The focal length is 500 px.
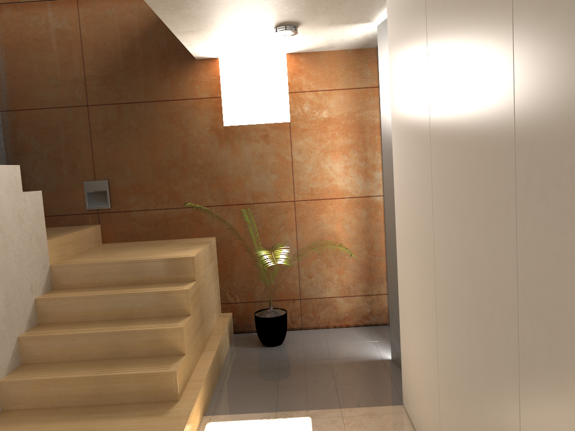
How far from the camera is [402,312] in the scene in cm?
289

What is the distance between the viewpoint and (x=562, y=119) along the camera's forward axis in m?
1.08

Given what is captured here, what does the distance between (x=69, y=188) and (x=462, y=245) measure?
12.5 ft

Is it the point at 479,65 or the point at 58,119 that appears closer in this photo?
the point at 479,65

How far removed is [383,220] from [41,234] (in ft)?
9.22

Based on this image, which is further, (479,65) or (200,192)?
(200,192)

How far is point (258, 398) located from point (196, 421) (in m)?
0.56

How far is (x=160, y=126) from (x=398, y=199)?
254 cm

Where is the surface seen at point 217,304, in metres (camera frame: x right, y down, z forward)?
(-0.63, 0.80, 4.46)

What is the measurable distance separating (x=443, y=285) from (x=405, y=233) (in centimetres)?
69

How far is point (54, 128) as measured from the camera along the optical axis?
4494 mm

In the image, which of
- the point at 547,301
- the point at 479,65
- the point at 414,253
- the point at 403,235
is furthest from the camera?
the point at 403,235

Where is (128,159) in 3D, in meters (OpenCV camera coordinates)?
(-1.44, -0.51, 4.52)

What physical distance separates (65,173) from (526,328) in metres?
4.23

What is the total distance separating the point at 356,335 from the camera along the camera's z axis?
4.42m

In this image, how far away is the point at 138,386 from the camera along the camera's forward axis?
9.52 feet

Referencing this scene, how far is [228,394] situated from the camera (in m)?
3.41

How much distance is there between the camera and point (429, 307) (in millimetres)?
2282

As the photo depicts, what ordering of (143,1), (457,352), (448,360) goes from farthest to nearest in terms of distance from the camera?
(143,1) → (448,360) → (457,352)

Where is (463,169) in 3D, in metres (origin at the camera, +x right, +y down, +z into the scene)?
(0.61, -0.16, 1.72)

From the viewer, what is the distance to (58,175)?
4.54 m

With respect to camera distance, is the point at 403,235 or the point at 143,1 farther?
the point at 143,1

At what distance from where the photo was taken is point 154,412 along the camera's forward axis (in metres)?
2.79
